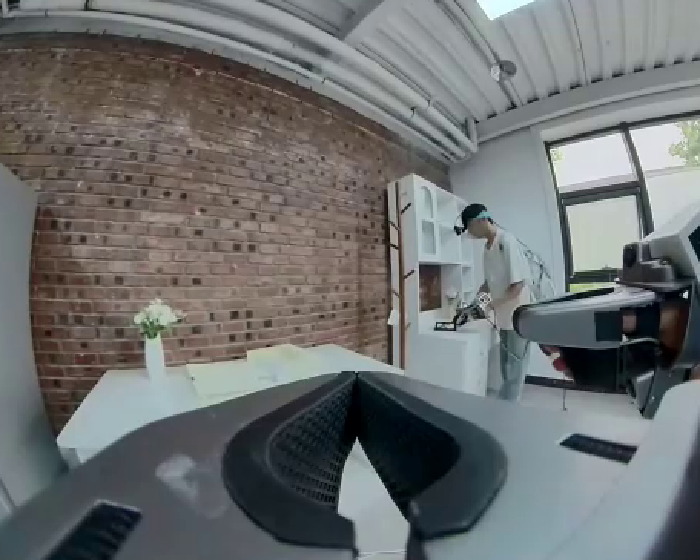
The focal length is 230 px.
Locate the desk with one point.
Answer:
[125,396]

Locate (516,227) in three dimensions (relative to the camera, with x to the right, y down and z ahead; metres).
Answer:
(1.709, -0.507, 2.042)

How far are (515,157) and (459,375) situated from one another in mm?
2282

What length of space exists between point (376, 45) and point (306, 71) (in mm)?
614

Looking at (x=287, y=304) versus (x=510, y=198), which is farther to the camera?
(x=510, y=198)

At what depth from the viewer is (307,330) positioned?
136.0 cm

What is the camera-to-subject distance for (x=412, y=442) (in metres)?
0.070

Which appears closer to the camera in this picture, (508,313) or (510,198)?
(508,313)

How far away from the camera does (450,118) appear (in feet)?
6.697

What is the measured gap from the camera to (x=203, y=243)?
996 mm

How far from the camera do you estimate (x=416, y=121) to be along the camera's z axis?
5.596ft

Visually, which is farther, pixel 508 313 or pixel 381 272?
pixel 381 272

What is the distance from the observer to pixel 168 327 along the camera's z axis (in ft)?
2.939

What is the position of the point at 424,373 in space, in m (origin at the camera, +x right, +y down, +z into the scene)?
(0.494, 0.631, 1.473)

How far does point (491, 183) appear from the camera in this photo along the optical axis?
2189mm

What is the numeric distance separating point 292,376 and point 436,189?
168.1 centimetres

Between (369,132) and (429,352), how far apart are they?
175.9cm

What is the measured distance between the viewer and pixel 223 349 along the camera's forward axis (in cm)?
105.7
